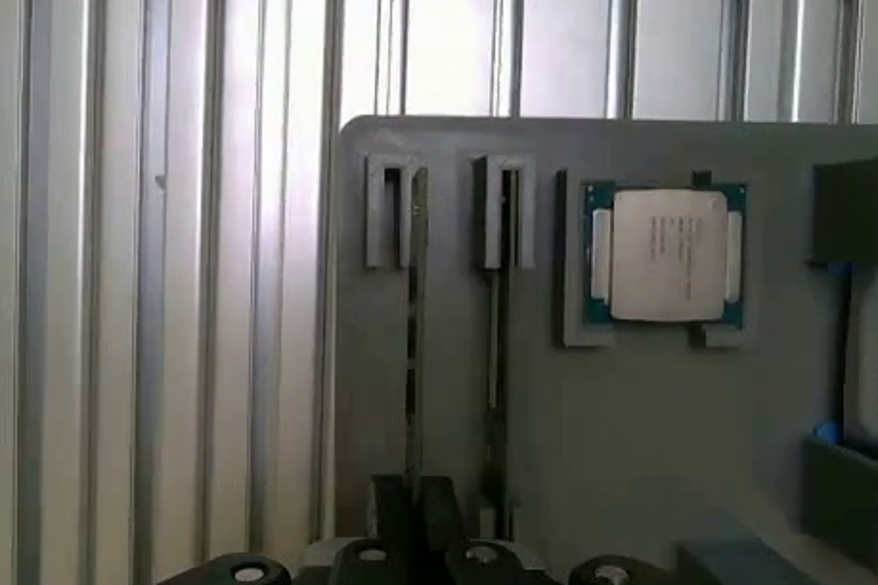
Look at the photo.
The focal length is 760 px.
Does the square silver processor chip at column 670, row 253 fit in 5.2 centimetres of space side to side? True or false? True
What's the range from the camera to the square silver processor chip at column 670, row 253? 24 centimetres
